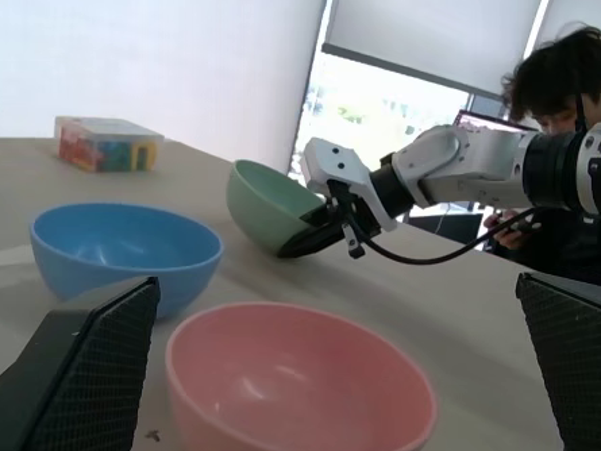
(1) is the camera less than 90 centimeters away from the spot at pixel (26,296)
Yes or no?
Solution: yes
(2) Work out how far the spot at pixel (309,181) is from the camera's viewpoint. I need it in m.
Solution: about 0.487 meters
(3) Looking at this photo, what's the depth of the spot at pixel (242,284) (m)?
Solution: about 0.465 meters
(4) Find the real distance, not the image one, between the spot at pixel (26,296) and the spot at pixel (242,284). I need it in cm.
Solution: about 17.1 centimeters
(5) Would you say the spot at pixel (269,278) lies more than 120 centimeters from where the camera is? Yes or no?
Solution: no
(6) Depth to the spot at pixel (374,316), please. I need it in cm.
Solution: about 45.5 centimeters
